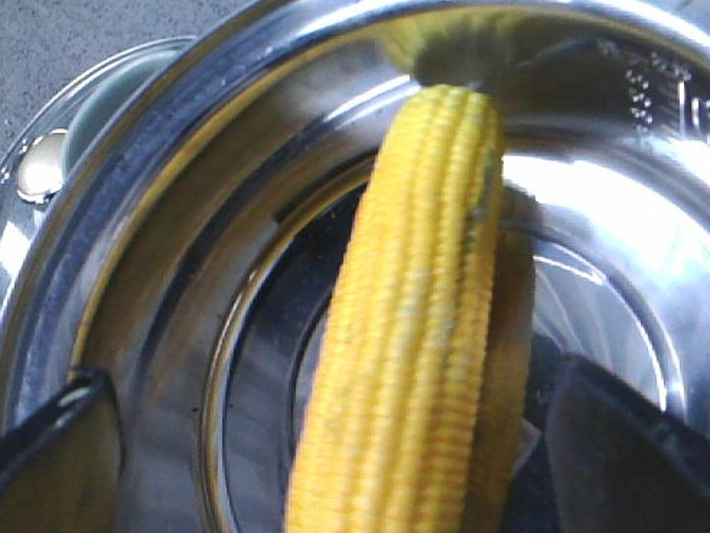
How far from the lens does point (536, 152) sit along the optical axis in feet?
0.793

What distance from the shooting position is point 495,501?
19.1 cm

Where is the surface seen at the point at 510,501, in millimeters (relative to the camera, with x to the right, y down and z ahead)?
(44, 67, 210)

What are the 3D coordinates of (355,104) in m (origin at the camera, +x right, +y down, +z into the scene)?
(0.000, -0.054, 0.234)

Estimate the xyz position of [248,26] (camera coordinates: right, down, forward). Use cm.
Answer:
(-3.3, -7.4, 21.4)

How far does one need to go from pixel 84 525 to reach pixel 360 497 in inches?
3.13

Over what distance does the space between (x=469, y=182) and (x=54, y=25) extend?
1.336ft

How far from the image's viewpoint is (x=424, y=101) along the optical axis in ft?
0.644

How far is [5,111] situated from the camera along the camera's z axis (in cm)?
45.8

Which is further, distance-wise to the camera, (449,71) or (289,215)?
(289,215)

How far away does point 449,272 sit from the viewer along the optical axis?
0.176 m

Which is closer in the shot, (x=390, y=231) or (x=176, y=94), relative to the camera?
(x=390, y=231)

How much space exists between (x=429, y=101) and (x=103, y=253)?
10.7 centimetres

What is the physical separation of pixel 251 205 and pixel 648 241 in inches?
5.13

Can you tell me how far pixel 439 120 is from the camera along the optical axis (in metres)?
0.189

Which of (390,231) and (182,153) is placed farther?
(182,153)

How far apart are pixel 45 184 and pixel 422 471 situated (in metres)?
0.262

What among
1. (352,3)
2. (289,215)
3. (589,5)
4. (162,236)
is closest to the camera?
(589,5)

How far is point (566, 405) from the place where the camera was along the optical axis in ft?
0.349

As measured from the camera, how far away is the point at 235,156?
232 mm

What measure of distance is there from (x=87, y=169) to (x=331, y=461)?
0.116 metres

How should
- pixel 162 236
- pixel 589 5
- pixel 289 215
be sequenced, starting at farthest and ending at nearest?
pixel 289 215
pixel 162 236
pixel 589 5

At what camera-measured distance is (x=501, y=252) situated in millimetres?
214
